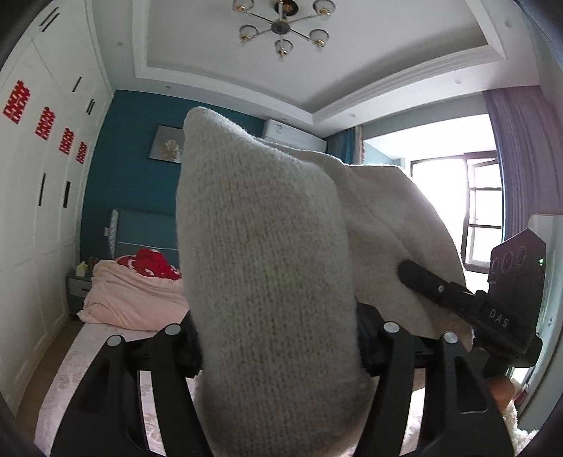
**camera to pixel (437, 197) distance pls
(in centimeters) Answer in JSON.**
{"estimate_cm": 210}

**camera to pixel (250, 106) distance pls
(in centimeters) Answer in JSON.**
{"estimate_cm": 210}

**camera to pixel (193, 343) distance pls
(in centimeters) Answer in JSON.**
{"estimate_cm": 7}

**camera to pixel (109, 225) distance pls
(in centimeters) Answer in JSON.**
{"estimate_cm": 171}

